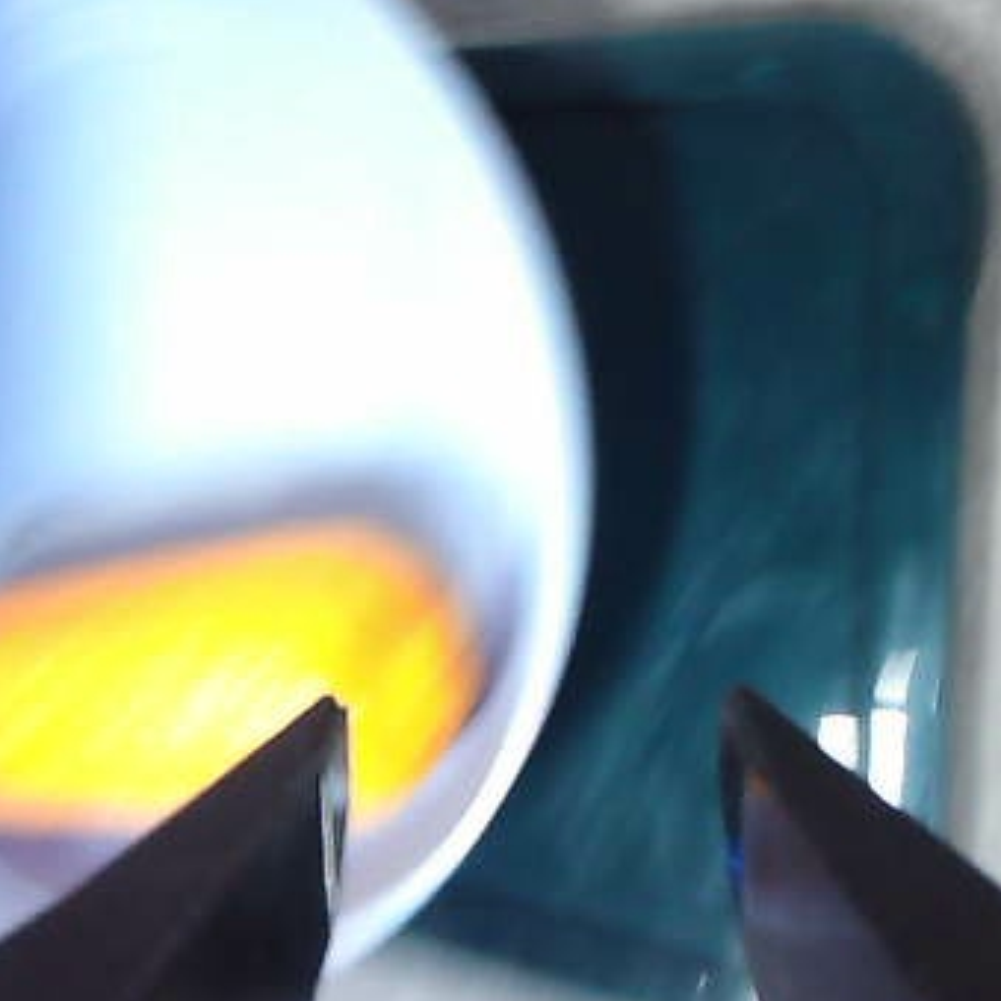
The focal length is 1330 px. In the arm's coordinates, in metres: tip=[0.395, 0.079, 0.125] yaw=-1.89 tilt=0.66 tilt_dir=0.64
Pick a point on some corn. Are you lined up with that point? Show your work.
Corn: pixel (155, 671)
Going straight down, the gripper lands at: (850, 616)
Gap right in the picture ≈ -0.092 m
Gap up in the picture ≈ -0.011 m
Picture right, in the arm's axes = (cos(yaw), sin(yaw)) = (cos(-1.89), sin(-1.89)) = (-0.314, -0.949)
Picture up, in the arm's axes = (-sin(yaw), cos(yaw)) = (0.949, -0.314)
Move = gap right × picture right + gap up × picture up = -0.092 × (-0.314, -0.949) + (-0.011) × (0.949, -0.314) = (0.018, 0.091) m
Goal = tip + move = (0.395, 0.079) + (0.018, 0.091) = (0.413, 0.170) m
Length of the move = √(0.018² + 0.091²) = 0.093 m
Lined up (within 0.02 m)? 0.093 ≥ 0.02, so no
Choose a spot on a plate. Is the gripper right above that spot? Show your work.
Plate: pixel (98, 240)
Going straight down, the gripper lands at: (850, 616)
Gap right in the picture ≈ -0.144 m
Gap up in the picture ≈ 0.062 m
Picture right, in the arm's axes = (cos(yaw), sin(yaw)) = (cos(-1.89), sin(-1.89)) = (-0.314, -0.949)
Picture up, in the arm's axes = (-sin(yaw), cos(yaw)) = (0.949, -0.314)
Move = gap right × picture right + gap up × picture up = -0.144 × (-0.314, -0.949) + 0.062 × (0.949, -0.314) = (0.104, 0.117) m
Goal = tip + move = (0.395, 0.079) + (0.104, 0.117) = (0.499, 0.196) m
Length of the move = √(0.104² + 0.117²) = 0.157 m
Lined up (within 0.02 m)? 0.157 ≥ 0.02, so no
